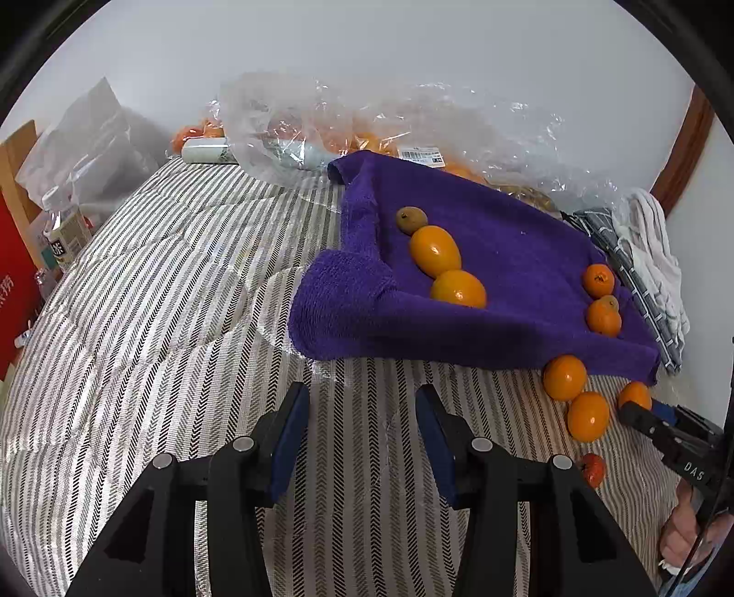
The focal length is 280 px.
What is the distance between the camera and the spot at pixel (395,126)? 29.6cm
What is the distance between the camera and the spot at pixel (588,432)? 12.2cm
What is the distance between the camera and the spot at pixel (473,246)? 23.5cm
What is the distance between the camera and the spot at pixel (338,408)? 12.4cm
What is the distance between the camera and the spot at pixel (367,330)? 12.6cm
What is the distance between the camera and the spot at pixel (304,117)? 25.1cm
